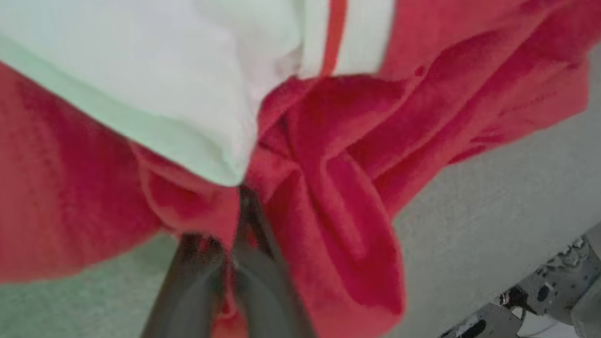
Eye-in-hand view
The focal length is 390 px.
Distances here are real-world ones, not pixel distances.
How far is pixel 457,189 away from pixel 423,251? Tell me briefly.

They're about 3.0 cm apart.

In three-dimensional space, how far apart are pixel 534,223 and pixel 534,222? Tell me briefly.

About 0.1 cm apart.

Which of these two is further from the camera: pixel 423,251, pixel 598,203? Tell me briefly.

My answer is pixel 598,203.

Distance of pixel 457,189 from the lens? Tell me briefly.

About 17.7 cm from the camera.

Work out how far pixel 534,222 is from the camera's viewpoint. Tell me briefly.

I'd say 21.2 cm.

